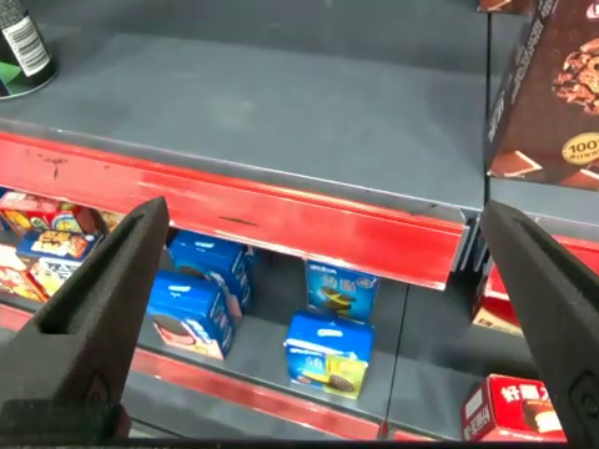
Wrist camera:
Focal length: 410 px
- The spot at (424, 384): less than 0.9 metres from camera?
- yes
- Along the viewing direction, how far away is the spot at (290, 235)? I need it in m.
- approximately 0.250 metres
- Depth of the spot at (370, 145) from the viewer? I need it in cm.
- approximately 25.4 centimetres
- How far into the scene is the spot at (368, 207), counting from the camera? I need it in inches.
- approximately 8.9 inches
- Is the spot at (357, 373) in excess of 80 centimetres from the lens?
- no
